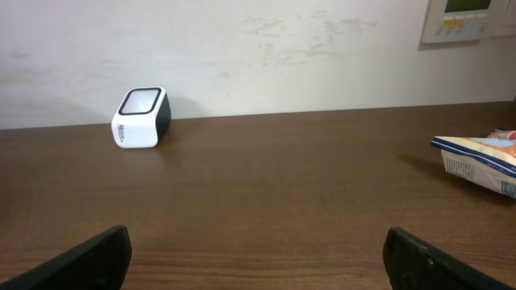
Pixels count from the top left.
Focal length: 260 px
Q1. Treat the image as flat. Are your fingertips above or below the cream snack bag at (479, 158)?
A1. below

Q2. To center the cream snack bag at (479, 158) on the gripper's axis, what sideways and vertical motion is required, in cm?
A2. right by 27.6 cm, down by 7.8 cm

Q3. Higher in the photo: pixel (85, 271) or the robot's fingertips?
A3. the robot's fingertips

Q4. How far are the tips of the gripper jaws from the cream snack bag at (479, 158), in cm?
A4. 35.9 cm

